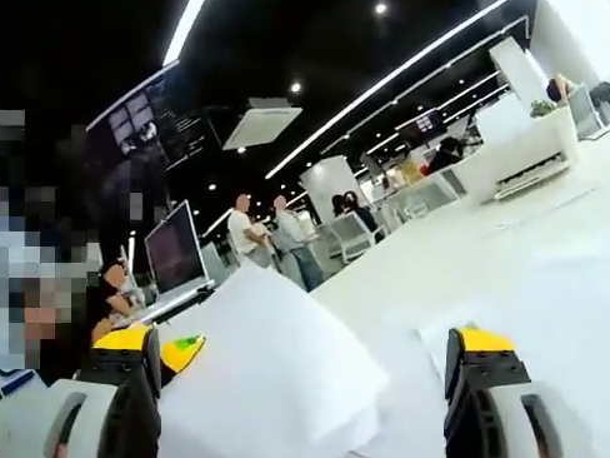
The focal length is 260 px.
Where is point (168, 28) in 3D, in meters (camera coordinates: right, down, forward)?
(-1.174, -1.693, 1.526)

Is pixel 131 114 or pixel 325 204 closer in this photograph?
pixel 131 114

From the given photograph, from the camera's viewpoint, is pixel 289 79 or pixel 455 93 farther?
pixel 455 93

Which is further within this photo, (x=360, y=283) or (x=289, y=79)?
(x=289, y=79)

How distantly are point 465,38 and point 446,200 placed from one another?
4.48 meters

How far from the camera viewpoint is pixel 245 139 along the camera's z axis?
3458mm

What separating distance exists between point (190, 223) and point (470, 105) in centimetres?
618.7

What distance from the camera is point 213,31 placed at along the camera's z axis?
71.20 inches

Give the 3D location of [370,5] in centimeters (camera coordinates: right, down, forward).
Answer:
(75.6, -249.2, 209.8)

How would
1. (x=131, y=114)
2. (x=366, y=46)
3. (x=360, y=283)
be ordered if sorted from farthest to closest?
(x=366, y=46) → (x=131, y=114) → (x=360, y=283)

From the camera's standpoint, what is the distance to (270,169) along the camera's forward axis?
517.2 centimetres

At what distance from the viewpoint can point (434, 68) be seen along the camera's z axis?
3.97 metres

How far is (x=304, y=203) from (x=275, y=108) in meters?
2.92

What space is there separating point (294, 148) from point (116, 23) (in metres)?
3.92

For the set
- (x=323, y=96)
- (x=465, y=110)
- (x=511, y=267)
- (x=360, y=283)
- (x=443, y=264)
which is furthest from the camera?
(x=465, y=110)

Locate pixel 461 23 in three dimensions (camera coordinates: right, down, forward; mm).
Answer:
(2308, -2926, 2407)

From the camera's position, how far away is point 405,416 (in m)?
0.15

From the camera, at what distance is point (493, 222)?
46.1cm

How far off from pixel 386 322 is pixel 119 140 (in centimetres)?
91.0

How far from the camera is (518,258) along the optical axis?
26.4 cm

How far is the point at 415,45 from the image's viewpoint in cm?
307.6

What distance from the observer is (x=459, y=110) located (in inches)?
186.54

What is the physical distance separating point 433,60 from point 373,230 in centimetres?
353.8
